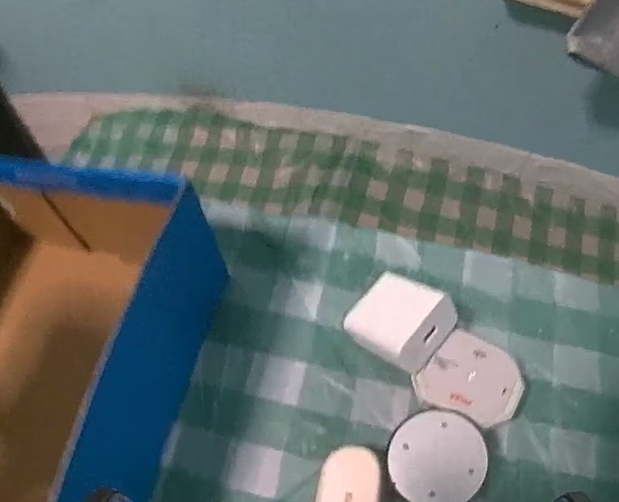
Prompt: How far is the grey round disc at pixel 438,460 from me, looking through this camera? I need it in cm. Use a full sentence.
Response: Looking through the camera, the grey round disc at pixel 438,460 is about 25 centimetres away.

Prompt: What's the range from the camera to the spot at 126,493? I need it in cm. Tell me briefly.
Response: The spot at 126,493 is at a depth of 25 centimetres.

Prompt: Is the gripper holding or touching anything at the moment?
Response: The gripper doesn't appear to be holding or touching anything.

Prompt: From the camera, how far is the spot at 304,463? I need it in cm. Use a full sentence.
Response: From where the picture was taken, the spot at 304,463 is about 29 centimetres away.

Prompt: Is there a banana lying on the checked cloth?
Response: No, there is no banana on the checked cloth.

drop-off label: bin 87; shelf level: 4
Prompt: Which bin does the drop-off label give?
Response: The drop-off label gives bin 87.

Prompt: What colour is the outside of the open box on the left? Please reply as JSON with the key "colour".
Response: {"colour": "blue"}

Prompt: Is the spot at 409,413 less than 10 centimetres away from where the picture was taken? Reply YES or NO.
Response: NO

